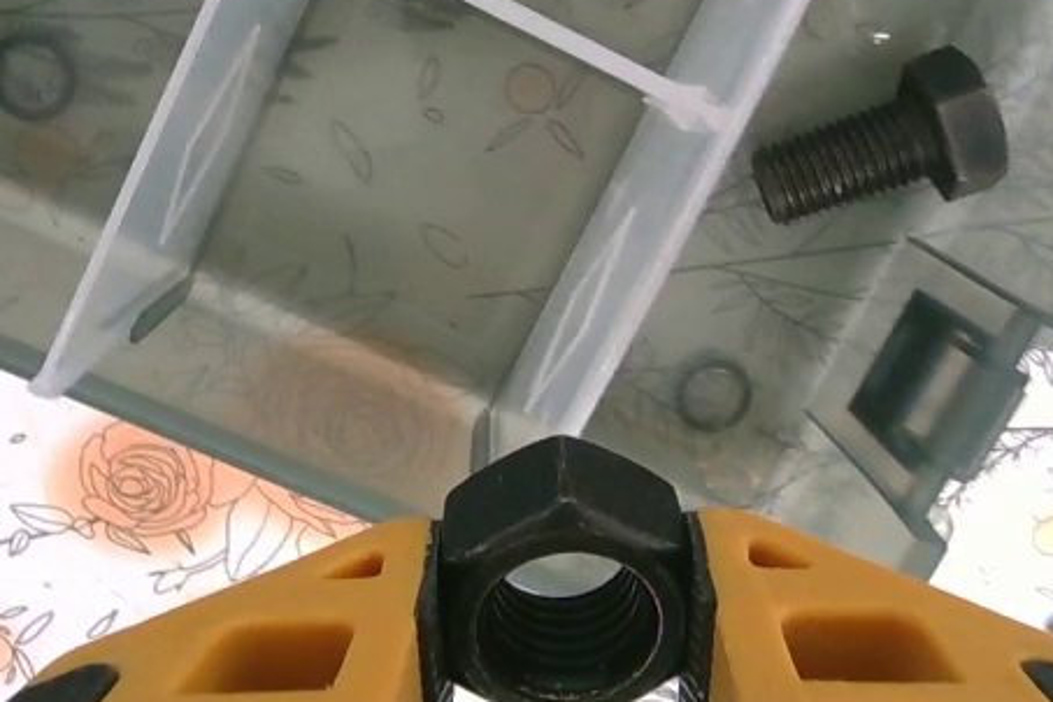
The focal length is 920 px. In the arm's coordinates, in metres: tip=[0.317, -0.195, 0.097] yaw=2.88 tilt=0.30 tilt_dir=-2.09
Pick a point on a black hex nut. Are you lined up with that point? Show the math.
Black hex nut: at (575, 656)
Where the gripper would land: (566, 566)
Error right in the image ~ 0.000 m
Error up in the image ~ -0.002 m
Image right, in the arm's axes = (cos(yaw), sin(yaw)) = (cos(2.88), sin(2.88)) = (-0.966, 0.259)
Image up, in the arm's axes = (-sin(yaw), cos(yaw)) = (-0.259, -0.966)
Move = error right * image right + error up * image up = 0.000 * (-0.966, 0.259) + (-0.002) * (-0.259, -0.966) = (0.001, 0.002) m
Target = tip + move = (0.317, -0.195) + (0.001, 0.002) = (0.318, -0.193) m
Distance to move = sqrt(0.001**2 + 0.002**2) = 0.002 m
Lined up (within 0.02 m)? 0.002 < 0.02, so yes
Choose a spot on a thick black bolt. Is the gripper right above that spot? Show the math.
Thick black bolt: at (942, 133)
Where the gripper would land: (566, 566)
Error right in the image ~ 0.068 m
Error up in the image ~ 0.040 m
Image right, in the arm's axes = (cos(yaw), sin(yaw)) = (cos(2.88), sin(2.88)) = (-0.966, 0.259)
Image up, in the arm's axes = (-sin(yaw), cos(yaw)) = (-0.259, -0.966)
Move = error right * image right + error up * image up = 0.068 * (-0.966, 0.259) + 0.040 * (-0.259, -0.966) = (-0.076, -0.021) m
Target = tip + move = (0.317, -0.195) + (-0.076, -0.021) = (0.241, -0.216) m
Distance to move = sqrt((-0.076)**2 + (-0.021)**2) = 0.079 m
Lined up (within 0.02 m)? 0.079 >= 0.02, so no
